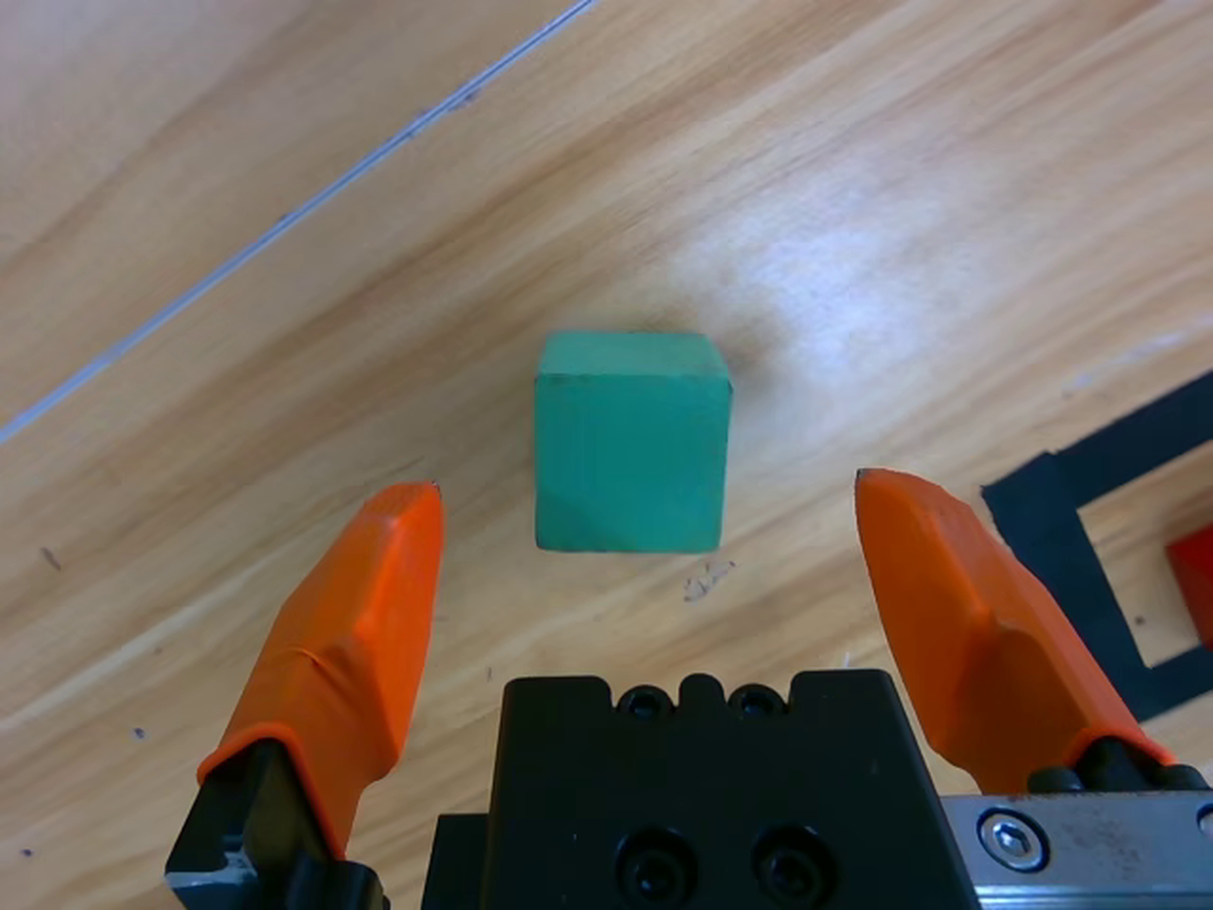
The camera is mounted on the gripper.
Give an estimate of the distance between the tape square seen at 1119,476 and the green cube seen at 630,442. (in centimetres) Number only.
14.2

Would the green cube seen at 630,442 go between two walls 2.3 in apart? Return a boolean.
true

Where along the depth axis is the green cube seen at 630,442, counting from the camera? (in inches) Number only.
6.1

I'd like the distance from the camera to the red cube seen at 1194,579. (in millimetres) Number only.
204

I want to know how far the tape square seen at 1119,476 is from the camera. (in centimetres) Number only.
20.0

